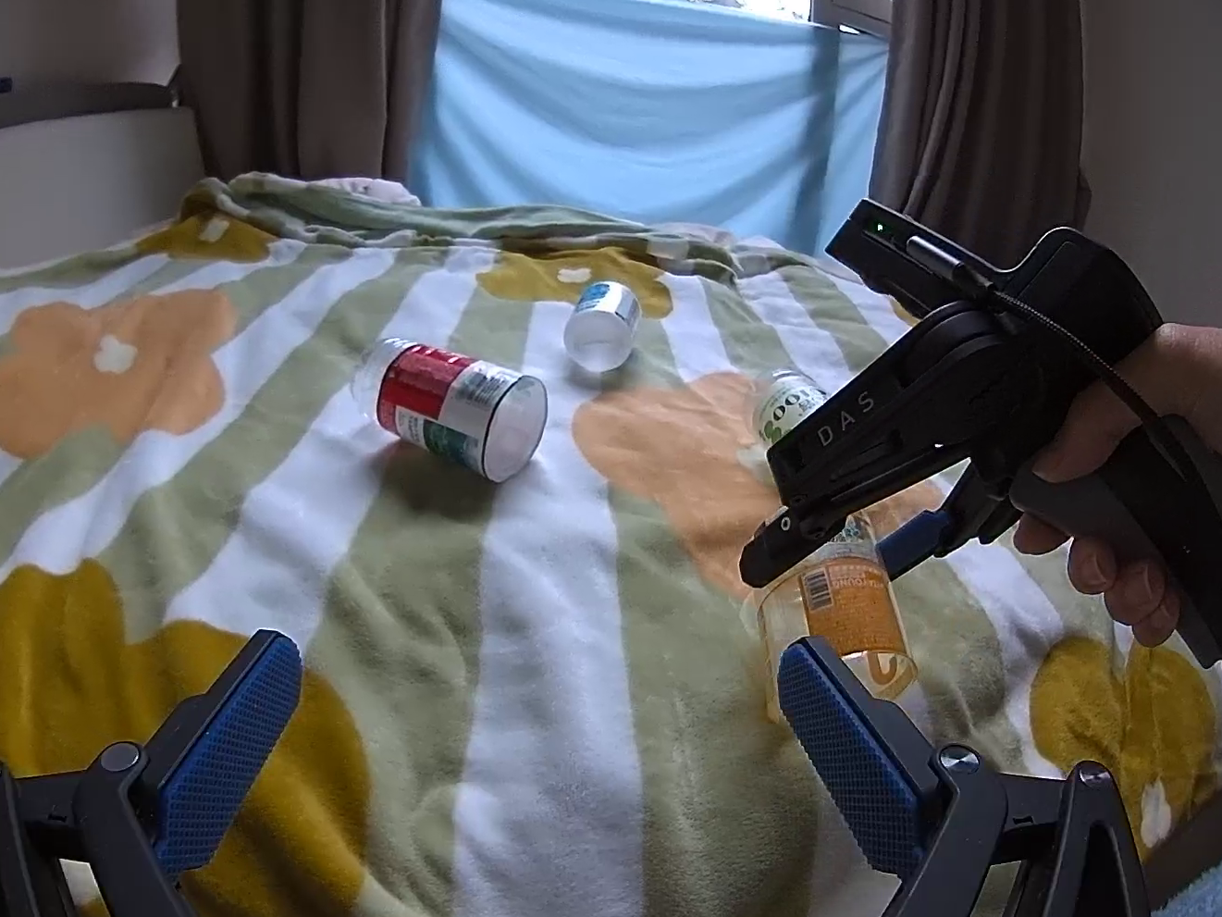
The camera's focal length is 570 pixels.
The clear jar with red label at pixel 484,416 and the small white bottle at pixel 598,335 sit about 209mm from each other.
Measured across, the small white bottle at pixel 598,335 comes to 58mm.
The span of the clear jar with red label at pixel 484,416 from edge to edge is 61mm.
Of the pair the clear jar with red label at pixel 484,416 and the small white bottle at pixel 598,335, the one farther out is the small white bottle.
